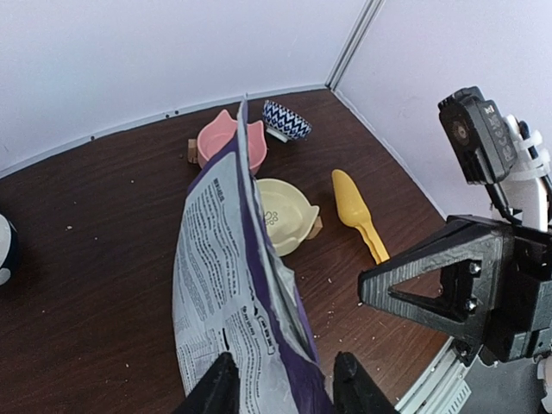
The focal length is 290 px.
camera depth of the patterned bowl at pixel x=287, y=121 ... 54 centimetres
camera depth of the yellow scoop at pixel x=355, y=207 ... 51 centimetres
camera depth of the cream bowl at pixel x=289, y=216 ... 49 centimetres
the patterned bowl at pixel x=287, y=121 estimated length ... 10 centimetres
